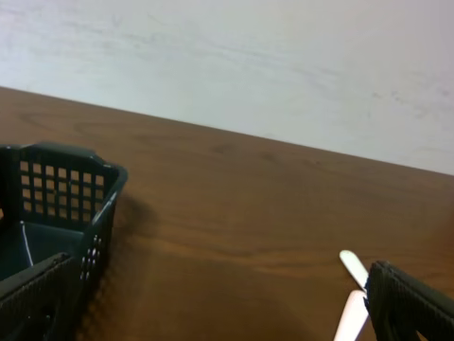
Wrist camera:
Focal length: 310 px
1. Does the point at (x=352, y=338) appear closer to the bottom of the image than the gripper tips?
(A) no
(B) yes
(B)
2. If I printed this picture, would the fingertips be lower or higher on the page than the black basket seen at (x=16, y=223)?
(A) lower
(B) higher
(A)
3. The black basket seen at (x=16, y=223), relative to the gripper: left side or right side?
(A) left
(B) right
(A)
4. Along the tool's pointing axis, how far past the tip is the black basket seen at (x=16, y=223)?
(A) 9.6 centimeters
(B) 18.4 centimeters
(B)
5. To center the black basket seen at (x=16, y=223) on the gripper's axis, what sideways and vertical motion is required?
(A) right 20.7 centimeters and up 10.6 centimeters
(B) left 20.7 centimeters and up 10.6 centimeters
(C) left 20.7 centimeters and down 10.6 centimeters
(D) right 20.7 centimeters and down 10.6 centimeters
(C)
